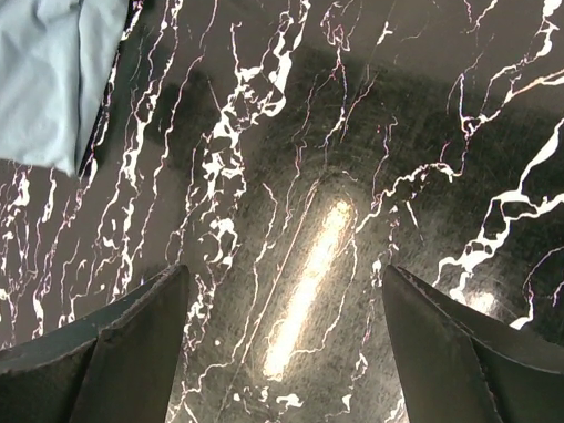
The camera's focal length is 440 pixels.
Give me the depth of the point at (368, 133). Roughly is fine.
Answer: About 31 centimetres.
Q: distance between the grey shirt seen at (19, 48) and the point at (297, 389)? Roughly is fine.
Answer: Looks like 39 centimetres.
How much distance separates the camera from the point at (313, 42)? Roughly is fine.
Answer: Roughly 33 centimetres from the viewpoint.
